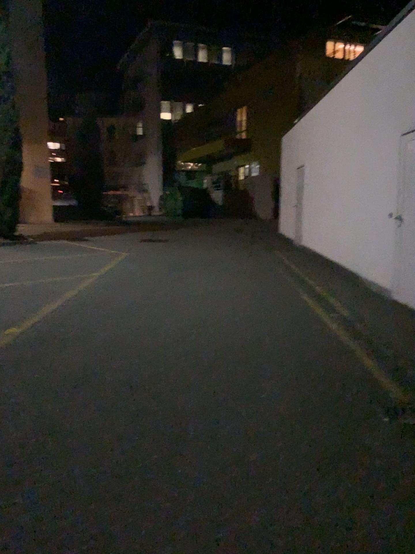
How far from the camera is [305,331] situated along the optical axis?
4746mm

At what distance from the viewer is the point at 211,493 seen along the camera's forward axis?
2.17m

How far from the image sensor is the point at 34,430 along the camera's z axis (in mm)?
2688

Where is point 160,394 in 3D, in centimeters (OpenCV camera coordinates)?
(-33, 86, 320)

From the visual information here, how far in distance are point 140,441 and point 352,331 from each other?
285 cm

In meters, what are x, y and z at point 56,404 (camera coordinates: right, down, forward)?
(-0.99, 0.88, 3.01)

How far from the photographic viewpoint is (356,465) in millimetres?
2430

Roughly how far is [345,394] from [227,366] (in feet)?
3.18

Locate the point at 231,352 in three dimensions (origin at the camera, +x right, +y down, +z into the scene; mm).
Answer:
(222, 734, 4090)

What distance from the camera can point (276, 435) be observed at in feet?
8.98

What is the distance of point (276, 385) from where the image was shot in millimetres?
3436

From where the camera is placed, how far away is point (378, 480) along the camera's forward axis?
2.29 metres

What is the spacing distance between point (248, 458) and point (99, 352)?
6.36 ft

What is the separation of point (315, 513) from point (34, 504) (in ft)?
4.17

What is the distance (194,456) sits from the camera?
8.06 feet

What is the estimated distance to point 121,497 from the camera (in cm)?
212

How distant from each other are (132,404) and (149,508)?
1.03m
